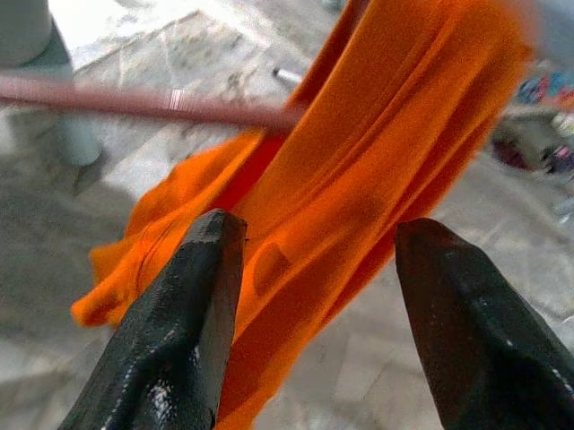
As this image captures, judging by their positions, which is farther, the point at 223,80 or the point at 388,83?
the point at 223,80

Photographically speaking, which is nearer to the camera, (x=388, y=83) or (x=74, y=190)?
(x=388, y=83)

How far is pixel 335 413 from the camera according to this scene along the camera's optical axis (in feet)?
2.629

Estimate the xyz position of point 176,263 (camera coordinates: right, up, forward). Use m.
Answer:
(-0.021, -0.010, 0.070)

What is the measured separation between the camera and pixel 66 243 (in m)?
0.822

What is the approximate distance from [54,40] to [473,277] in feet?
2.859

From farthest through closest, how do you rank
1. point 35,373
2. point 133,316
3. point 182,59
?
point 182,59
point 35,373
point 133,316

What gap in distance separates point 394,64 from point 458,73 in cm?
1.6

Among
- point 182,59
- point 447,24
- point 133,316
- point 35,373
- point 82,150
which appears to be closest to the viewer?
point 133,316

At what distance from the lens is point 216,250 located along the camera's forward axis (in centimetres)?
7.1

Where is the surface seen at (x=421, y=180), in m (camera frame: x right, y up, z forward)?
(0.040, 0.009, 0.106)

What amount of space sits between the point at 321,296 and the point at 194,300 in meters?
0.064

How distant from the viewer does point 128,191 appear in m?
0.902

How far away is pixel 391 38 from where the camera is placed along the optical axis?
92 mm

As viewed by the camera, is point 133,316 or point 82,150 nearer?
point 133,316

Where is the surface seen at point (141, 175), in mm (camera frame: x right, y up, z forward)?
(-369, 92, 931)

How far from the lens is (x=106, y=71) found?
1.068 m

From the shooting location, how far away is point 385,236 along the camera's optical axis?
0.355ft

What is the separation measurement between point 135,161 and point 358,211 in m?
0.943

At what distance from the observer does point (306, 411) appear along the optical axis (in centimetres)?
78.2

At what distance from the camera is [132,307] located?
0.212 feet

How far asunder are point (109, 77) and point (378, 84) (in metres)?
1.159
